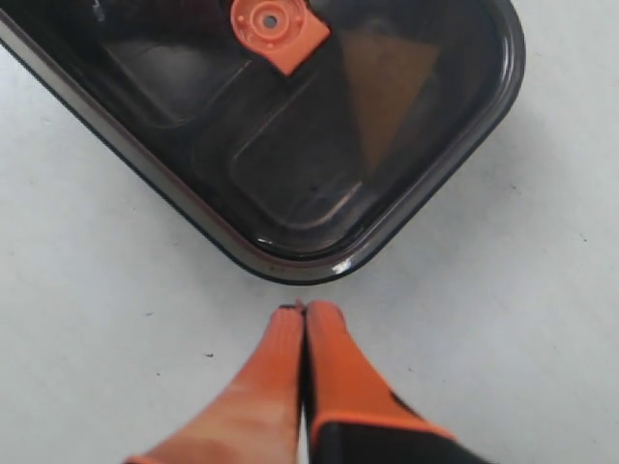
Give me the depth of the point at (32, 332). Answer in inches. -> Approximately 9.9 in.
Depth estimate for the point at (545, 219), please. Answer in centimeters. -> Around 26.7 cm.
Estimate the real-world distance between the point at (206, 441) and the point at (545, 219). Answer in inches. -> I'd say 9.9 in.
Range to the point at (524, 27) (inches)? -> It's about 10.6 in away.
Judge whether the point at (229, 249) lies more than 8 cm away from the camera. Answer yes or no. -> yes
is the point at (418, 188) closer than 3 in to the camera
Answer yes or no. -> no
